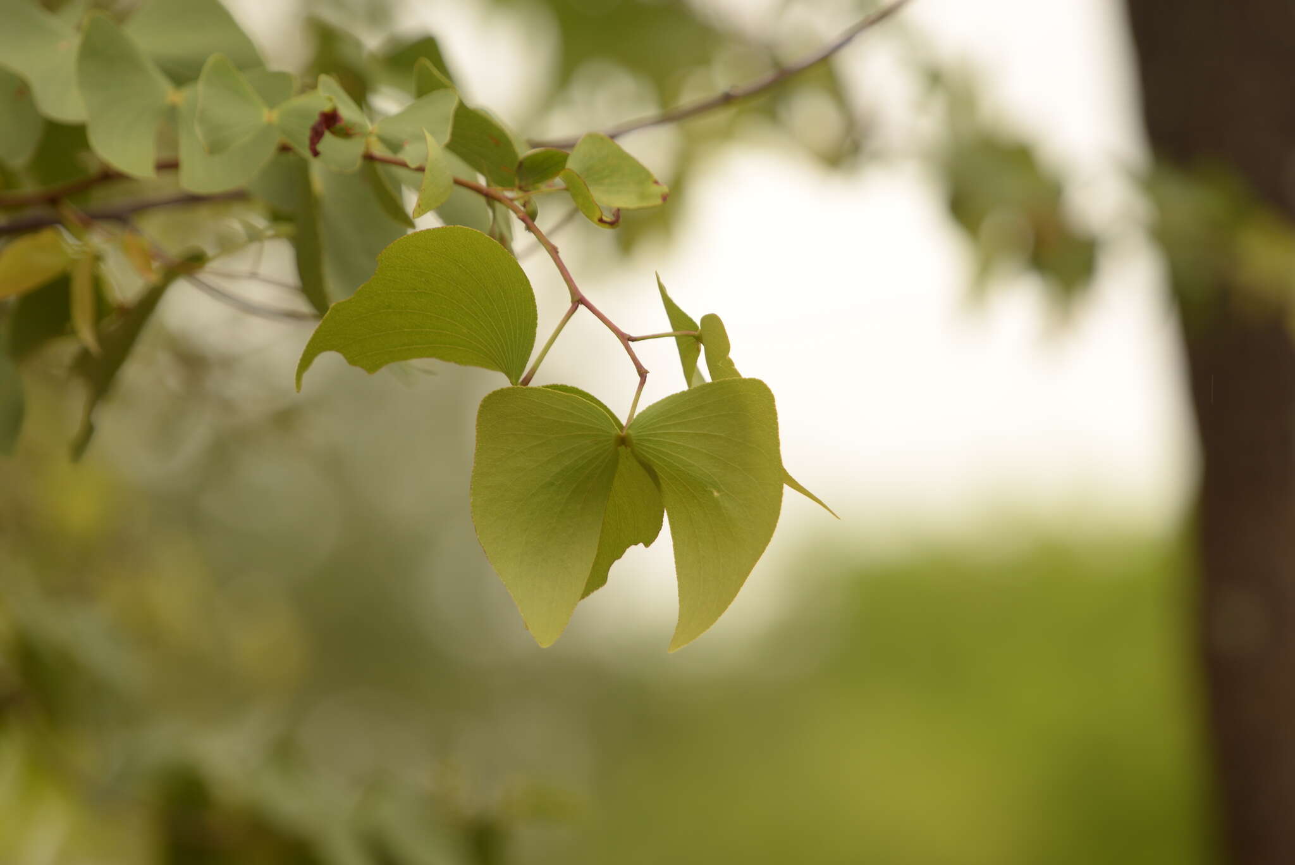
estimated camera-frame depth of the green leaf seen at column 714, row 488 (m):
0.39
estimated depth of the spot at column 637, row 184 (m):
0.45
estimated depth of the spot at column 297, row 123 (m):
0.46
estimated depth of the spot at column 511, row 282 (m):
0.39
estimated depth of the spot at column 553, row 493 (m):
0.40
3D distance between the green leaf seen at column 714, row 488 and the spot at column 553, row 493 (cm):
4
